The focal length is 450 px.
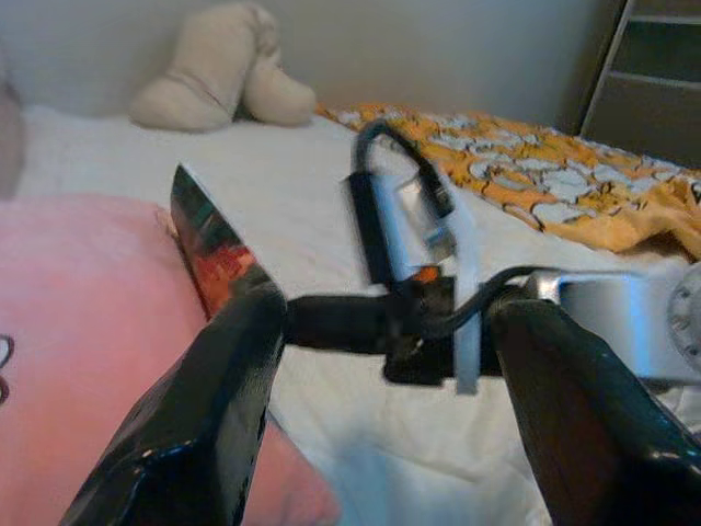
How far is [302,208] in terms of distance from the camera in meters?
0.76

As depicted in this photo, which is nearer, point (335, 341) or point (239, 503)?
point (239, 503)

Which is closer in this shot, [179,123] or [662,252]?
[662,252]

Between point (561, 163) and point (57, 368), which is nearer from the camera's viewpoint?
point (57, 368)

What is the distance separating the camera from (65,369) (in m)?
0.22

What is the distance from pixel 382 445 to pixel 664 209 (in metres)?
0.68

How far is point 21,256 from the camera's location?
11.12 inches

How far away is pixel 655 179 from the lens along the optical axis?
1144 millimetres

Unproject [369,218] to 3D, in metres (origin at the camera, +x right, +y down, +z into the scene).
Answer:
(0.005, -0.015, 0.158)

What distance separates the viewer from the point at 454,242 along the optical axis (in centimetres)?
20.8

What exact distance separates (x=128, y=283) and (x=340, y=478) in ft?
0.67

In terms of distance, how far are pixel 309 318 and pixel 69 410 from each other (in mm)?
117

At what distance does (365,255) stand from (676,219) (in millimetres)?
770

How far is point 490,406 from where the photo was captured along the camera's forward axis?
42.2 cm

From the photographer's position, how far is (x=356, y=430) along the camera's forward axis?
37.0 centimetres

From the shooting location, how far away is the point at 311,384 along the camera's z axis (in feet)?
1.33

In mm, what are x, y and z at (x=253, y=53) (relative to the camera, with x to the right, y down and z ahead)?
(-269, -555, 1186)
